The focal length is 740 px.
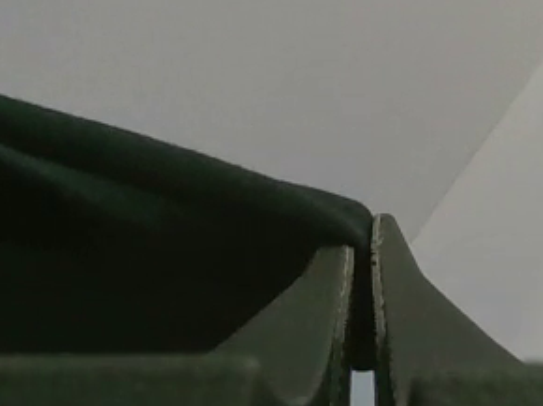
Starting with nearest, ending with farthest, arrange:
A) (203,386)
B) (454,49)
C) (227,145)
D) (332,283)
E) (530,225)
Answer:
(203,386) → (332,283) → (530,225) → (454,49) → (227,145)

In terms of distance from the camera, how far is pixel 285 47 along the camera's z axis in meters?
0.668

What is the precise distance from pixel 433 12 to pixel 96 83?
0.315 meters

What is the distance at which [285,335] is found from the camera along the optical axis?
3.50 inches

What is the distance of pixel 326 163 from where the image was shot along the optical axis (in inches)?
29.13

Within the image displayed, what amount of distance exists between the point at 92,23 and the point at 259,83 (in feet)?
0.509

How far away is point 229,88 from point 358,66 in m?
0.123

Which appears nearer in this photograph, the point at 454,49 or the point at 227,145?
the point at 454,49

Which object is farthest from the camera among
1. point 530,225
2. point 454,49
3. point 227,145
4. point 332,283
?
point 227,145

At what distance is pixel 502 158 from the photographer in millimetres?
680

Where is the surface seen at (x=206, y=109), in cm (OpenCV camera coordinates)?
(-6.0, -8.9, 70.8)

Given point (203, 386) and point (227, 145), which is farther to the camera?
point (227, 145)

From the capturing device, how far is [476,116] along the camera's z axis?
2.310ft

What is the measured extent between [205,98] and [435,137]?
0.747 feet

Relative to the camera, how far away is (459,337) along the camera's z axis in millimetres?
86

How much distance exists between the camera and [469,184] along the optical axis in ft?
2.377

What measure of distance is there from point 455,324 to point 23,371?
2.49 inches

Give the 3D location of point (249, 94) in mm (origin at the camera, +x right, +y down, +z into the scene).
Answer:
(-19, -103, 698)

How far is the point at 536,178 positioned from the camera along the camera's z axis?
24.32 inches

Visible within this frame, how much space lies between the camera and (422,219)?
0.778 m

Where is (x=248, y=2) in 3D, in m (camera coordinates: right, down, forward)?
(-0.020, -0.176, 0.644)

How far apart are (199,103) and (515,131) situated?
30.1 centimetres

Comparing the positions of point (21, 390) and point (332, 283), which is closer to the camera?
point (21, 390)
